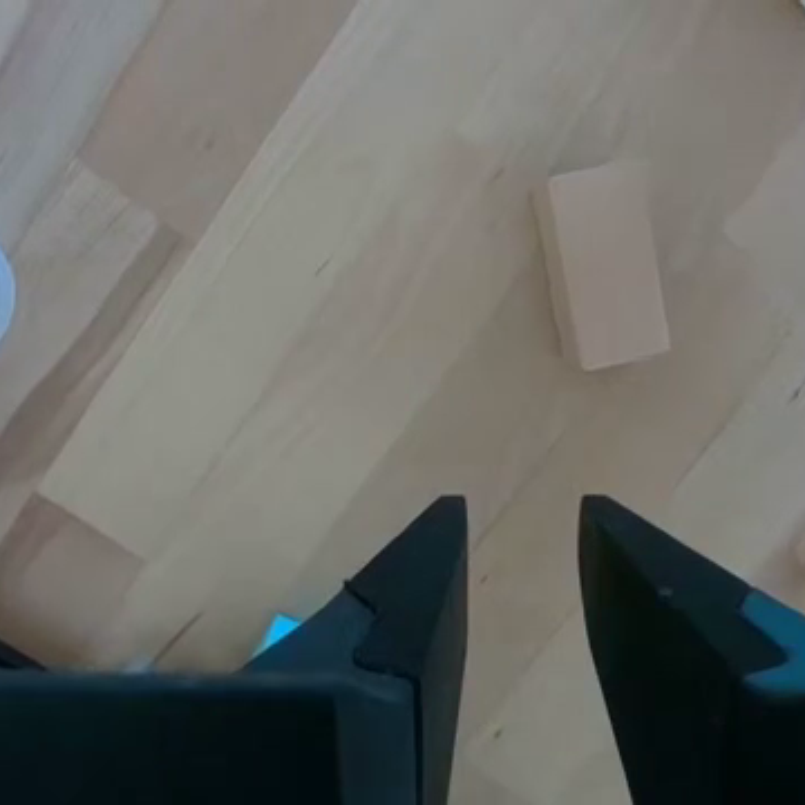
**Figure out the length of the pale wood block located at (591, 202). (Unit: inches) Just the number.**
2.4

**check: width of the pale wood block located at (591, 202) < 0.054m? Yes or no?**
Yes

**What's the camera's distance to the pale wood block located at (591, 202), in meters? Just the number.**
0.226

